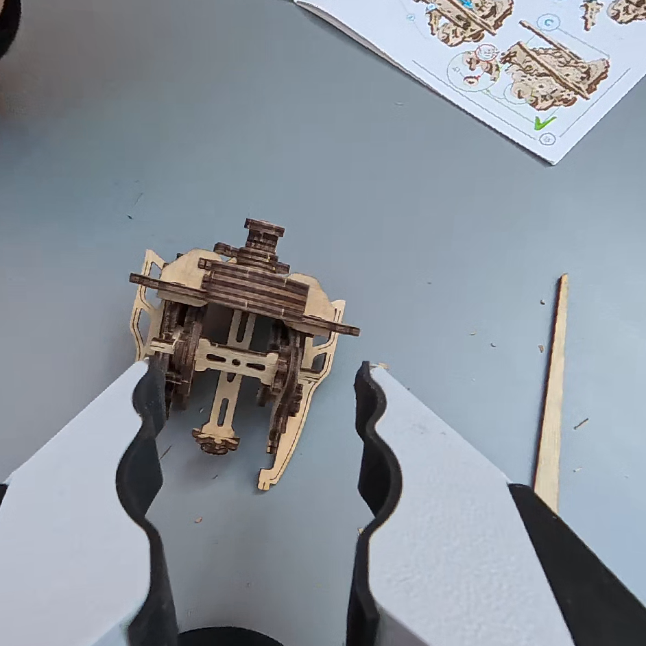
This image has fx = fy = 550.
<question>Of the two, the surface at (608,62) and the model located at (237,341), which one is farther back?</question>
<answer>the surface at (608,62)</answer>
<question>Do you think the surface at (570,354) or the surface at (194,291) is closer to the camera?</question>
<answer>the surface at (194,291)</answer>
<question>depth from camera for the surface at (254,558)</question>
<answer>0.191 metres</answer>
